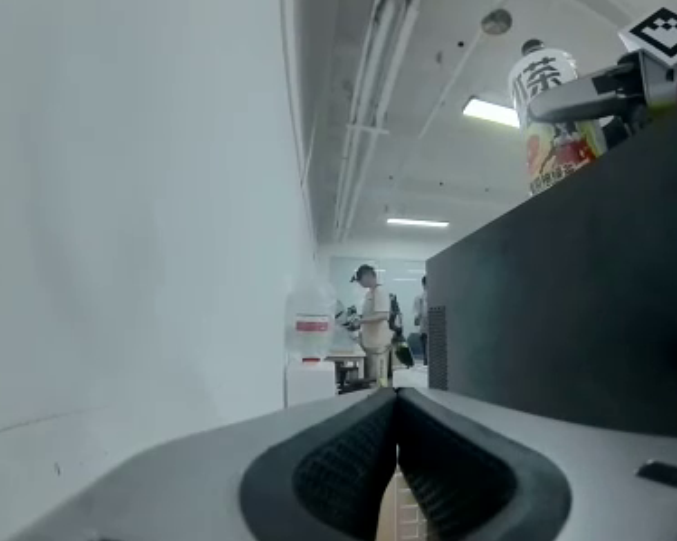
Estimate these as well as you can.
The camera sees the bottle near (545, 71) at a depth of eighteen centimetres.
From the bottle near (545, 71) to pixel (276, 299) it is one hundred forty-four centimetres.
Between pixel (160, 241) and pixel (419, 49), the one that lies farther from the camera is pixel (419, 49).
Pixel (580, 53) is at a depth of one hundred sixty-three centimetres.
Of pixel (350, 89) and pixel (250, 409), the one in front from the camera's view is pixel (250, 409).
